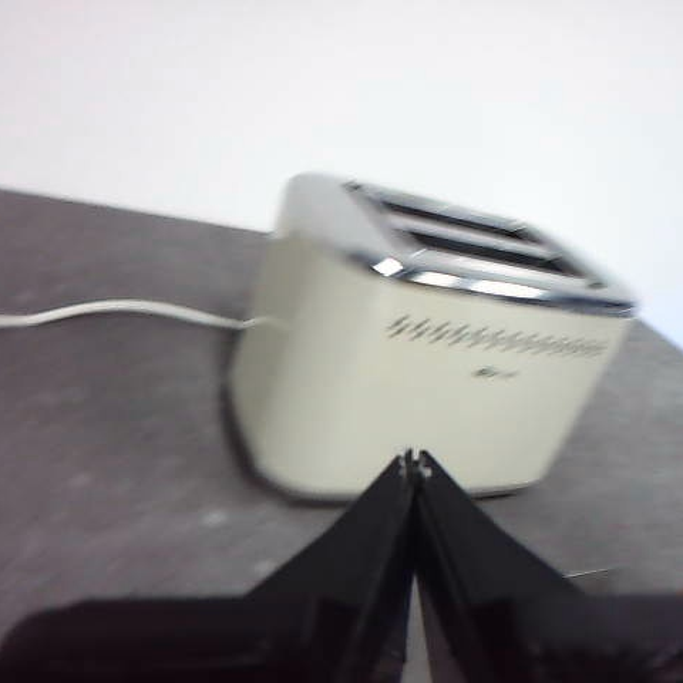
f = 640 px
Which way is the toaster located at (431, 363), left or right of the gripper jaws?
right
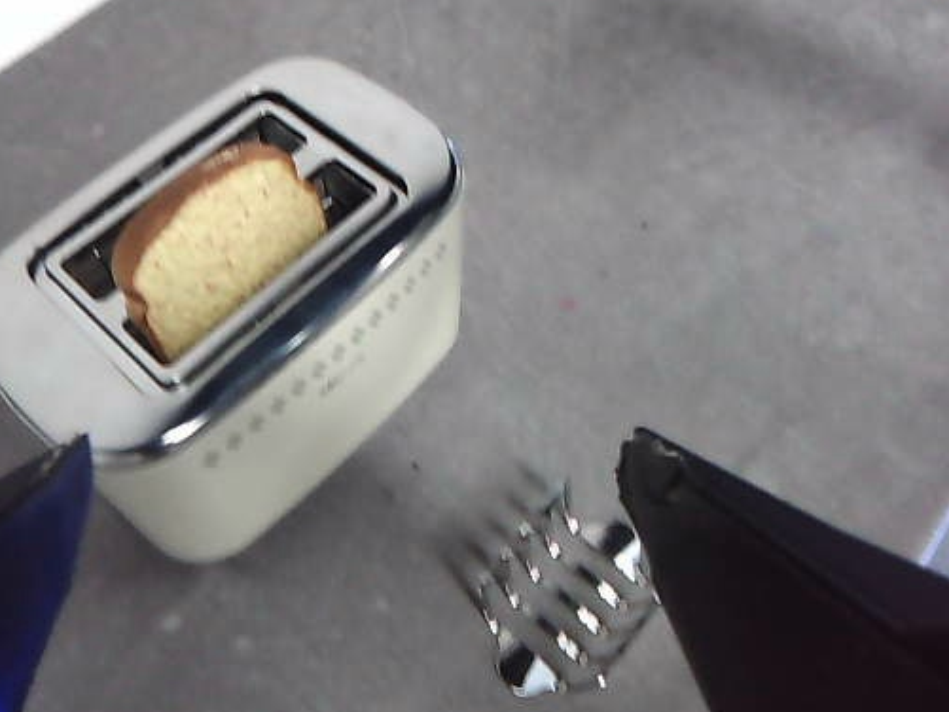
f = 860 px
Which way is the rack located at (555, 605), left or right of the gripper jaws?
right
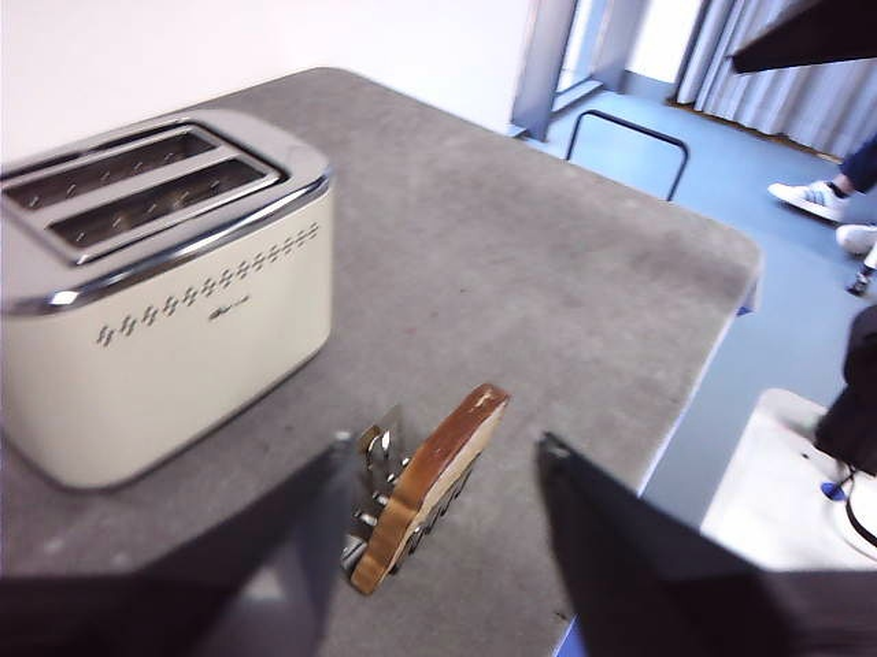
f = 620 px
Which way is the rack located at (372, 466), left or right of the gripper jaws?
left
